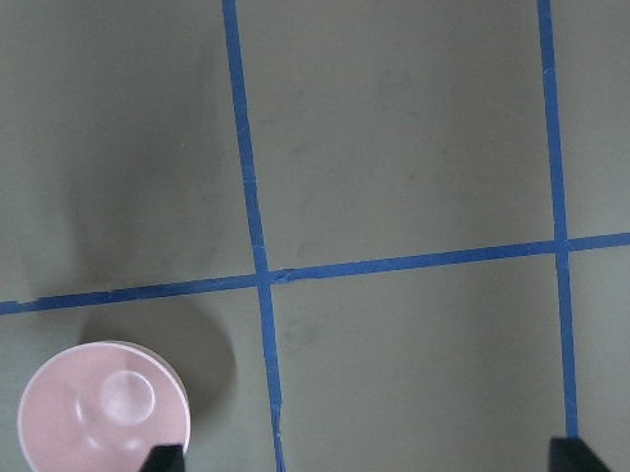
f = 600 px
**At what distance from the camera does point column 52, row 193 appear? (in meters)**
I'd say 0.451 m.

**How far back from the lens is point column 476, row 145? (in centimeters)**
Roughly 45.6 cm from the viewpoint.

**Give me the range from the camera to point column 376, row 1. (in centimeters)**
Approximately 44.4 cm.

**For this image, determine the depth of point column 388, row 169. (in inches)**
That's 18.0 in.

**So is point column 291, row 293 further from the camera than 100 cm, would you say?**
No

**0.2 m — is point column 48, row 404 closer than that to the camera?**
No

